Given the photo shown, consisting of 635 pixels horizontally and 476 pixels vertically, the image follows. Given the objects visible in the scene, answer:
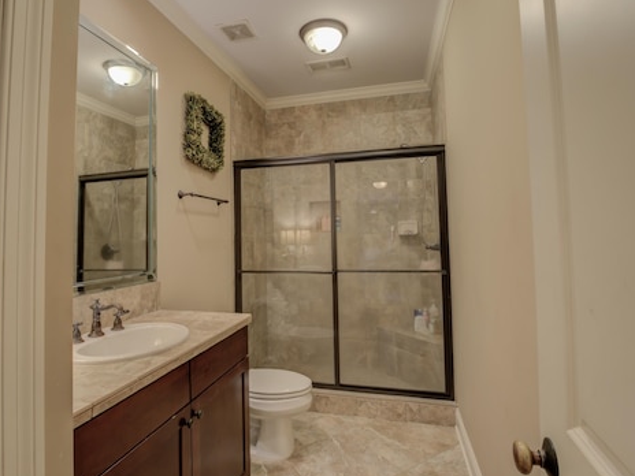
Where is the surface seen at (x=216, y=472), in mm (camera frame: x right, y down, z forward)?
(-421, 967, 1511)

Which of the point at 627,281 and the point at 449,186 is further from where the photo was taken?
the point at 449,186

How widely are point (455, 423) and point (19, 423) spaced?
261 centimetres

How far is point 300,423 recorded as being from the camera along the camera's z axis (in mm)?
2591

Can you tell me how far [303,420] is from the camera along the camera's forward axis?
263cm

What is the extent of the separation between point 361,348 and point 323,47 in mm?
2311

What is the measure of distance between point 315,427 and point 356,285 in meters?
1.08

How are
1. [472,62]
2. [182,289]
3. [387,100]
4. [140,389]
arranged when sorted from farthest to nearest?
[387,100] > [182,289] > [472,62] > [140,389]

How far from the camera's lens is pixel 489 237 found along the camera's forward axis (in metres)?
1.44

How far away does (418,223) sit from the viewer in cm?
288

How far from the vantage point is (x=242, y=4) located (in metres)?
2.02

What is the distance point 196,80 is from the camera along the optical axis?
2266 mm

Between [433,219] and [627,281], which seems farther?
[433,219]

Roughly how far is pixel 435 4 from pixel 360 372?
264cm

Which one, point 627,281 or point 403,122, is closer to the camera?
point 627,281

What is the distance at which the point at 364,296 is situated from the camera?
9.88ft

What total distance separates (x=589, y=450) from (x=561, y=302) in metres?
0.20

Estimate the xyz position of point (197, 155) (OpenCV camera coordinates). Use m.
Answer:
(-0.77, -0.54, 2.22)

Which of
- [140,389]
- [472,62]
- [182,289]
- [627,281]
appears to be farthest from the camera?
[182,289]

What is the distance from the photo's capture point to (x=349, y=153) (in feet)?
9.30

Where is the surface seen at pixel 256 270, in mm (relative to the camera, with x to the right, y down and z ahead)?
(-526, 266, 3023)

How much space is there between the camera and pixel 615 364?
0.46 meters

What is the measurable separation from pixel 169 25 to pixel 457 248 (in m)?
2.21
